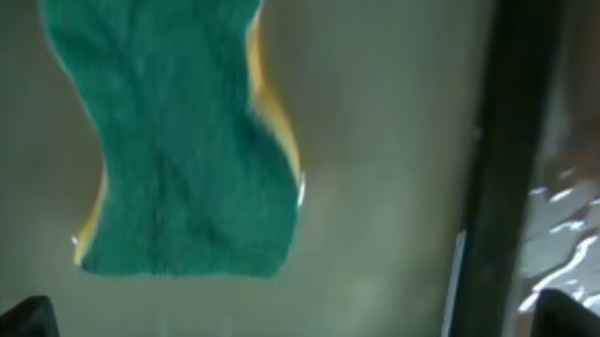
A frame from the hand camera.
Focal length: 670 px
(1) Of the two, the point at (159, 27) and the point at (551, 200), which is closest to the camera?
Solution: the point at (159, 27)
(2) How much further away from here is the point at (368, 321) than the point at (375, 25)?
Solution: 1.5 inches
(3) the depth at the point at (62, 171)?
Solution: 9.2 inches
(4) how far is the point at (9, 58) from the point at (159, 27) in real life
Solution: 2.4 inches
(5) Given 4 inches, is the point at (522, 132) nearer the camera than that?
Solution: no
